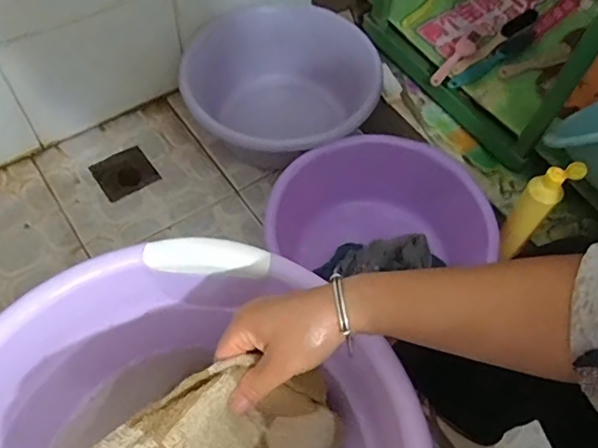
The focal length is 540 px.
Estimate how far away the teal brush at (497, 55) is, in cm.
115.3
